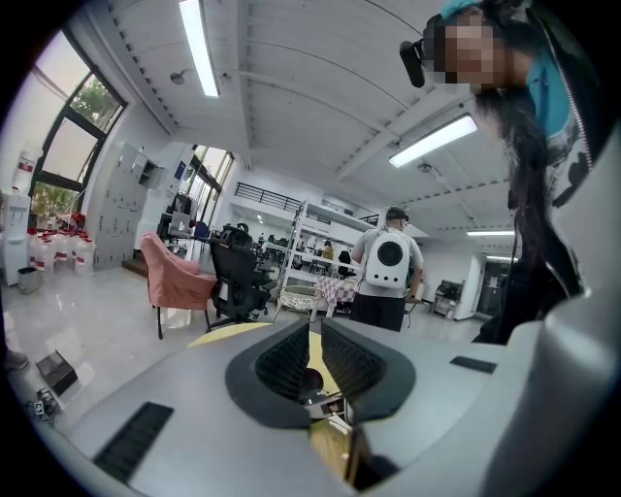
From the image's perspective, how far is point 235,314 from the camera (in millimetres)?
1162

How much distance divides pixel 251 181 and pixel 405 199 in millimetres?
6491

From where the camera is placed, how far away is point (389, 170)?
234.6 cm

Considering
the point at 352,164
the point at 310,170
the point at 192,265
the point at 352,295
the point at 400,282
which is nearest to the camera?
the point at 400,282

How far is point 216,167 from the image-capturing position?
15.936 ft

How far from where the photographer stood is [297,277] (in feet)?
7.52

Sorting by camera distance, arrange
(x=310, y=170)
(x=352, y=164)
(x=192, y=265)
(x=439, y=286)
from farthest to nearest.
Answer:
1. (x=439, y=286)
2. (x=310, y=170)
3. (x=352, y=164)
4. (x=192, y=265)

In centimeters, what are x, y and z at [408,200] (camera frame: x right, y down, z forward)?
(234.2, -115.3, 313.0)

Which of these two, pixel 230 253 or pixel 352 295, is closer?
pixel 230 253

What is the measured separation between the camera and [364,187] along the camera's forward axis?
3.22 meters

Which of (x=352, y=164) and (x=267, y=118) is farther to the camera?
(x=352, y=164)

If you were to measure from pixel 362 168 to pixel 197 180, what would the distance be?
508.0 cm

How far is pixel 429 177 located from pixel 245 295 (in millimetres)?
3271

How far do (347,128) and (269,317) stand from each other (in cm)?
288.0

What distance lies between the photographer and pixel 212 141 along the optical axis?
2172 millimetres

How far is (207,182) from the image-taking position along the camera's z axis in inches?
178.58

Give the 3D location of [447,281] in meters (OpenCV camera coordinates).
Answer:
(4.698, 1.207, 3.989)

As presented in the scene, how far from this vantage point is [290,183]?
6.56 meters

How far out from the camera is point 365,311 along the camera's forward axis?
1254 millimetres

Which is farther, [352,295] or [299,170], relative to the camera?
[299,170]

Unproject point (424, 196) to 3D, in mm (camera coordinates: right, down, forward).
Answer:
(2471, -1133, 2705)

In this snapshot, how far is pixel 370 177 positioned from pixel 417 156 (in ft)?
4.74

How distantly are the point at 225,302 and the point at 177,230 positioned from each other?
9.504 feet
